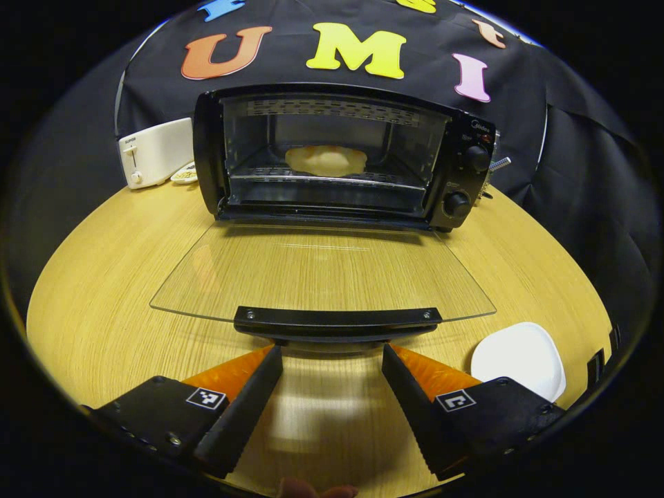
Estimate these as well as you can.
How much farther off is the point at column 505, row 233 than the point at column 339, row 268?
8.5 cm
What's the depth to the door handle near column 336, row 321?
12.7 cm
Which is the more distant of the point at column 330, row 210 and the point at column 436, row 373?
the point at column 330, row 210
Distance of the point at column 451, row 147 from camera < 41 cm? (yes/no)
yes
